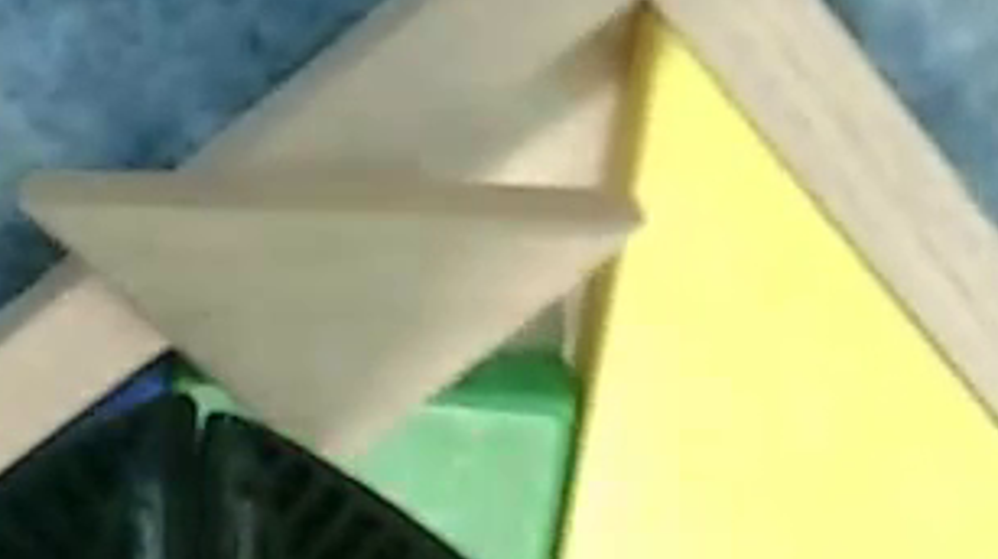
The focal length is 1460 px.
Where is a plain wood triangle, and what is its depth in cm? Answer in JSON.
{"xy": [333, 297], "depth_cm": 11.8}
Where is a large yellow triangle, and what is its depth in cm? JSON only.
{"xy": [807, 524], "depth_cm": 13.3}
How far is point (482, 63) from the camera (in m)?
0.116
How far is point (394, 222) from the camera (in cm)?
11.4
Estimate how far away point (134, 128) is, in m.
0.129
